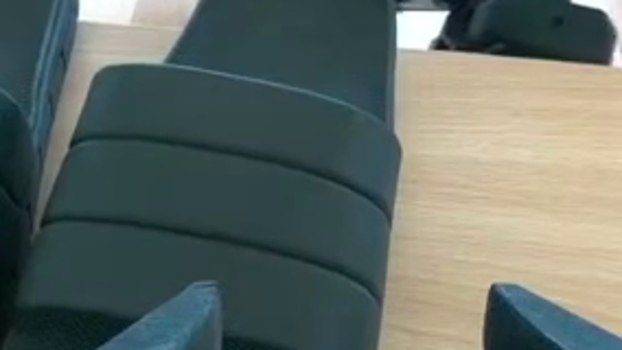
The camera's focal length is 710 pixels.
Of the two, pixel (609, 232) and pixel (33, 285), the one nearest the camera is pixel (33, 285).
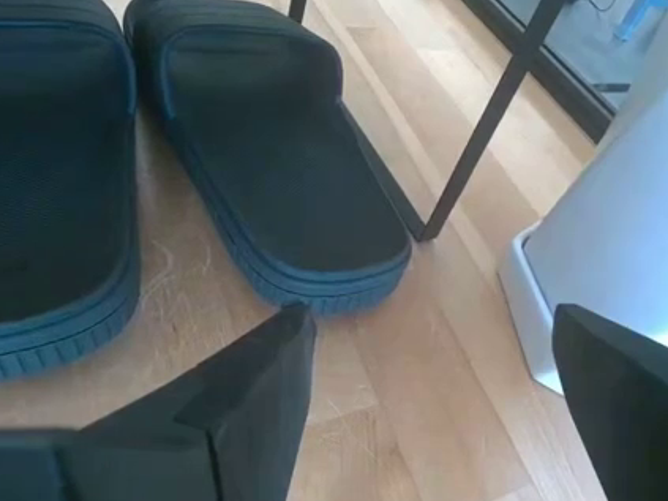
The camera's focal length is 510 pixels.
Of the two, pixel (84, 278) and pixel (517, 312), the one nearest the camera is pixel (84, 278).
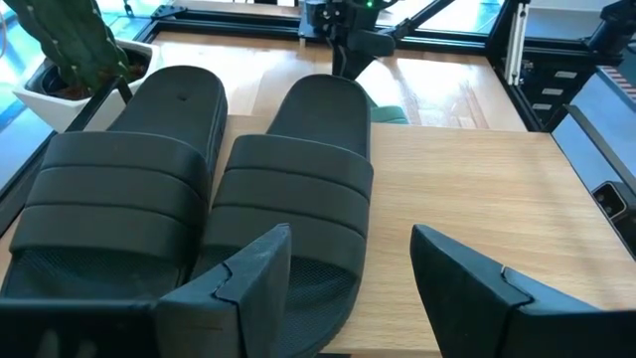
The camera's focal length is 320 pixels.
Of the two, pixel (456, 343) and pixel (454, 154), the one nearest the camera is pixel (456, 343).
